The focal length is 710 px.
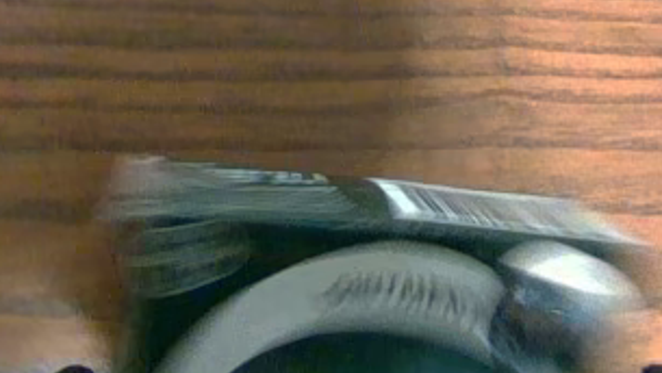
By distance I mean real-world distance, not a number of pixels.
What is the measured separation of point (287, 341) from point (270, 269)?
0.036 ft

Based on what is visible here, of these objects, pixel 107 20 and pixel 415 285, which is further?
pixel 107 20

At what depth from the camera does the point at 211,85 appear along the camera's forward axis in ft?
0.470

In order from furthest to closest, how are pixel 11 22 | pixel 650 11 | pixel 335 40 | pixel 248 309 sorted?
pixel 650 11 → pixel 335 40 → pixel 11 22 → pixel 248 309

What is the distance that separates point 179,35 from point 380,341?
0.073 meters

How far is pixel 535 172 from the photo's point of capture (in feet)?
0.550

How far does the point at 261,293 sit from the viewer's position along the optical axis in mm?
108

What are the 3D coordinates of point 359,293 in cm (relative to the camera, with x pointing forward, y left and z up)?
(11.0, -0.4, -1.7)

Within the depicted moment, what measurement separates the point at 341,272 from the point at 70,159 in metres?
0.059

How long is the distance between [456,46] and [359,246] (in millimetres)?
70

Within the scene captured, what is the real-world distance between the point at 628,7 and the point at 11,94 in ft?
0.483

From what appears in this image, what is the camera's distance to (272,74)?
0.147 m

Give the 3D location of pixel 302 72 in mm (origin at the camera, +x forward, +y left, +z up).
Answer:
(150, 6, 24)

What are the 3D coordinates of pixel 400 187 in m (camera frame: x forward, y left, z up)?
(0.156, -0.016, 0.000)

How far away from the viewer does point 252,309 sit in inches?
4.22

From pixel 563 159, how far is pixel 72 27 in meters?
0.114

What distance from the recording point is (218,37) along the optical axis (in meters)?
0.144

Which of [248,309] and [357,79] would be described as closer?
[248,309]

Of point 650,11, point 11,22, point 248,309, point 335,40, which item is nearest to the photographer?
point 248,309

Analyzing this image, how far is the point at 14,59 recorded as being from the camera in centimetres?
13.2

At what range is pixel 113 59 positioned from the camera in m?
0.137

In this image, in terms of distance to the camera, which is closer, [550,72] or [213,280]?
[213,280]

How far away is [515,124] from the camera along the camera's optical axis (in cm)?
16.6
